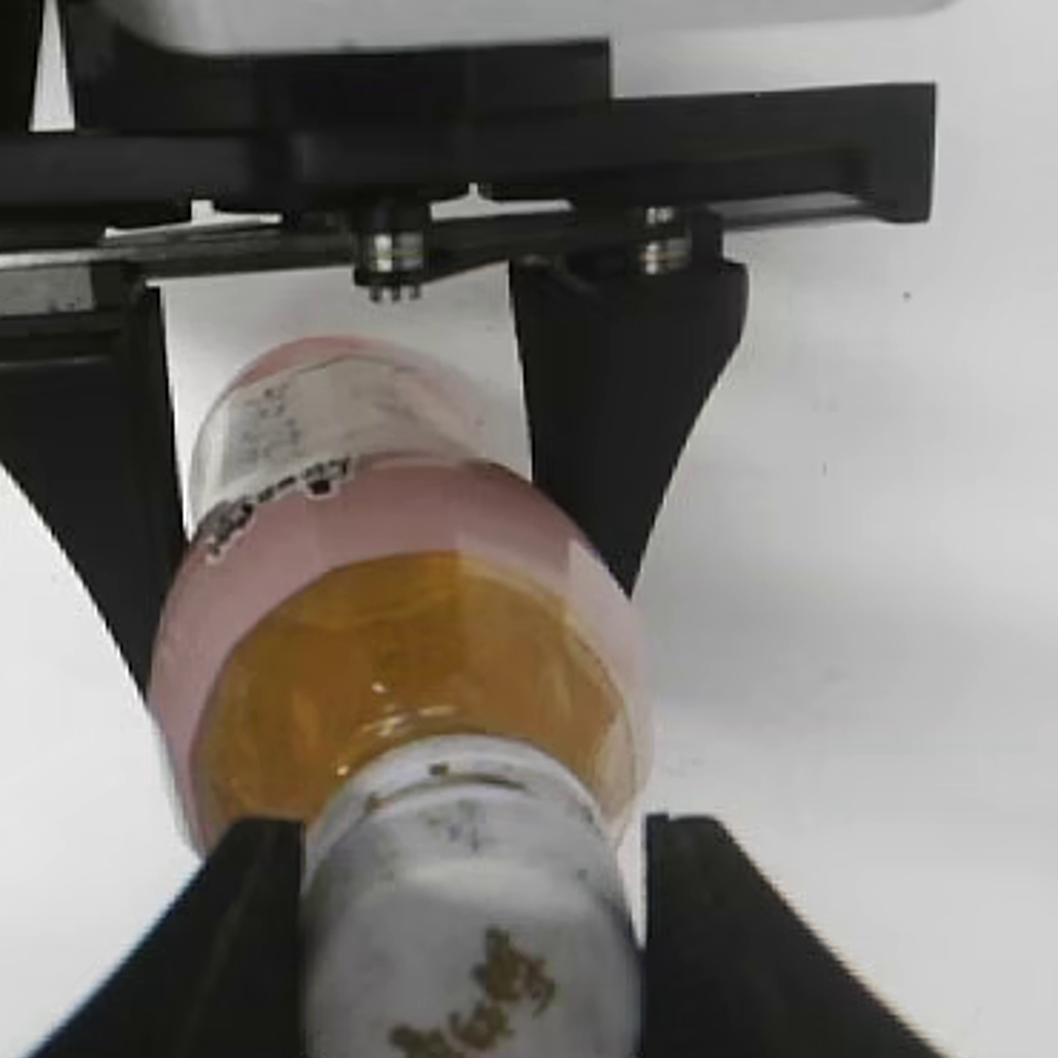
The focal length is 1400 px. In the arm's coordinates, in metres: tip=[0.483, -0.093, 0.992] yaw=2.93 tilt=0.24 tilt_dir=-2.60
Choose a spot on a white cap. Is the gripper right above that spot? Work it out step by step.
White cap: pixel (464, 907)
Going straight down, the gripper lands at: (479, 926)
Gap right in the image ≈ -0.003 m
Gap up in the image ≈ 0.004 m
Image right, in the arm's axes = (cos(yaw), sin(yaw)) = (cos(2.93), sin(2.93)) = (-0.978, 0.210)
Image up, in the arm's axes = (-sin(yaw), cos(yaw)) = (-0.210, -0.978)
Move = gap right * image right + gap up * image up = -0.003 * (-0.978, 0.210) + 0.004 * (-0.210, -0.978) = (0.002, -0.005) m
Goal = tip + move = (0.483, -0.093) + (0.002, -0.005) = (0.485, -0.098) m
Length of the move = sqrt(0.002^2 + (-0.005)^2) = 0.005 m
Lined up (within 0.02 m)? 0.005 < 0.02, so yes
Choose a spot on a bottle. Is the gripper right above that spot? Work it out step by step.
Bottle: pixel (401, 644)
Going straight down, the gripper lands at: (479, 926)
Gap right in the image ≈ -0.003 m
Gap up in the image ≈ 0.017 m
Image right, in the arm's axes = (cos(yaw), sin(yaw)) = (cos(2.93), sin(2.93)) = (-0.978, 0.210)
Image up, in the arm's axes = (-sin(yaw), cos(yaw)) = (-0.210, -0.978)
Move = gap right * image right + gap up * image up = -0.003 * (-0.978, 0.210) + 0.017 * (-0.210, -0.978) = (-0.001, -0.017) m
Goal = tip + move = (0.483, -0.093) + (-0.001, -0.017) = (0.482, -0.110) m
Length of the move = sqrt((-0.001)^2 + (-0.017)^2) = 0.017 m
Lined up (within 0.02 m)? 0.017 < 0.02, so yes
